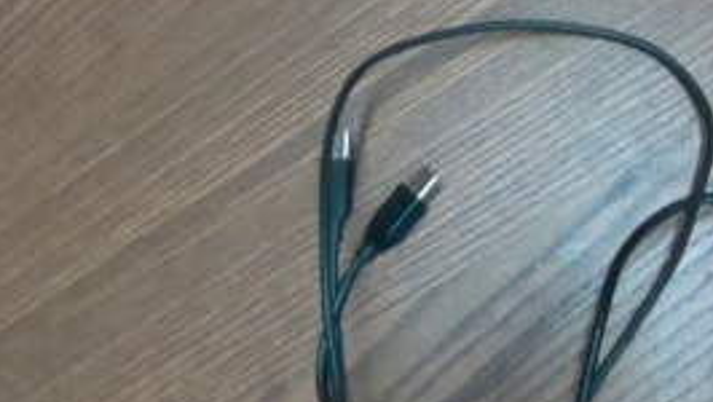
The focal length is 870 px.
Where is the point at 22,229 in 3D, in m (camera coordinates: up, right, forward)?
(-0.015, -0.156, 0.434)

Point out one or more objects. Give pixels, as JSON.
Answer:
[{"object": "cables", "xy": [599, 355]}]

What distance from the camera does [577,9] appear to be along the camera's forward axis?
0.38 metres

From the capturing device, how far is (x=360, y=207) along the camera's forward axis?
1.283 feet

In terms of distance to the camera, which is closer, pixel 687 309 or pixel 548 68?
pixel 687 309

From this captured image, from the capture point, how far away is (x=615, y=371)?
0.35m

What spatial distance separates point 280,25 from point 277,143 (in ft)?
0.18

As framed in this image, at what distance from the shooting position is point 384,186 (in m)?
0.39

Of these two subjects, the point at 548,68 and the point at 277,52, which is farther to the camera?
the point at 277,52

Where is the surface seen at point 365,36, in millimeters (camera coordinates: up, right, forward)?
(73, 6, 405)

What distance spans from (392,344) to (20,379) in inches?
7.04

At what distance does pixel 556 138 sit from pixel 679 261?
7.4 cm

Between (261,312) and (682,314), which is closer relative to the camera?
(682,314)

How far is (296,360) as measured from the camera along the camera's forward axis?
38.7 cm

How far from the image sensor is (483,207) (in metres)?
0.38

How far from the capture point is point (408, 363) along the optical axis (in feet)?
1.22

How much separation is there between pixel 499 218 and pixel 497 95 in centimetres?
5.4

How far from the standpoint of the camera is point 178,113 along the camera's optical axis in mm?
423
